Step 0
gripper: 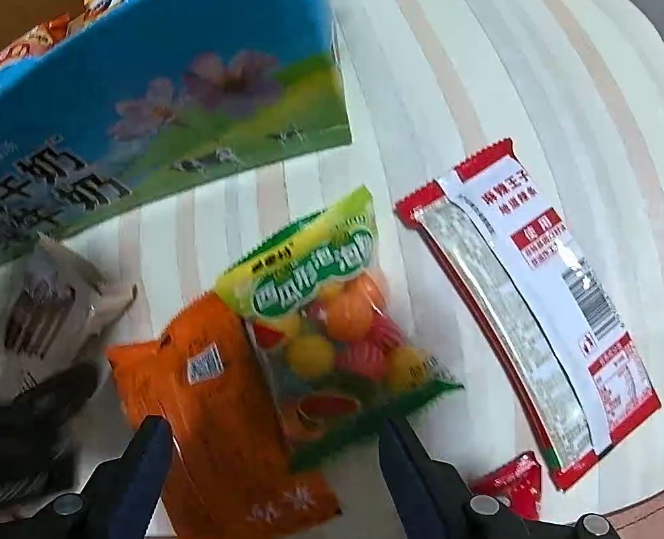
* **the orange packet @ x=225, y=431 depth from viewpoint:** 6 in
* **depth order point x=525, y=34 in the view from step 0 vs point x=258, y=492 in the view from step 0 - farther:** point x=525, y=34 in the view from step 0
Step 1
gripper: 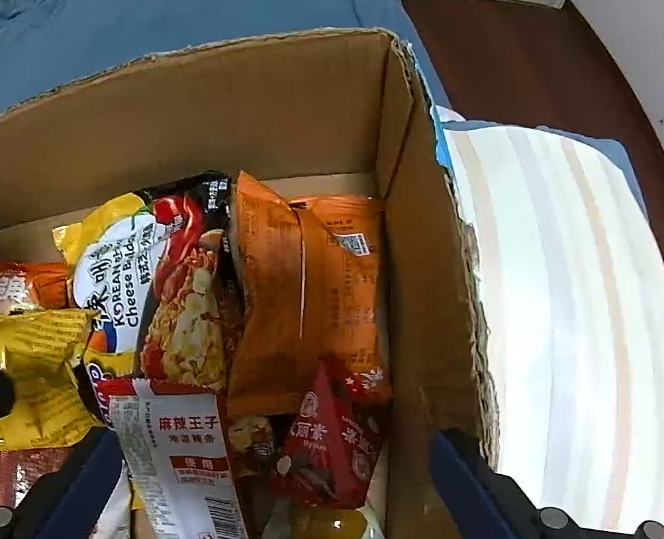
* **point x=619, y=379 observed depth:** 8 in
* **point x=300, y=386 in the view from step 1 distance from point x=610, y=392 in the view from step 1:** 8 in
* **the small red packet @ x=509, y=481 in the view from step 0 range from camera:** 5 in
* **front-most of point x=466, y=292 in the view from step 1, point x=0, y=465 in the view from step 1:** point x=466, y=292 in the view from step 1
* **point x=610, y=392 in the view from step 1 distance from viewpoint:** 8 in
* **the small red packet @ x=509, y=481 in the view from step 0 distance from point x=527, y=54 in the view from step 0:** 7 in
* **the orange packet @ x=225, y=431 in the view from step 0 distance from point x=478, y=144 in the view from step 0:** 6 in
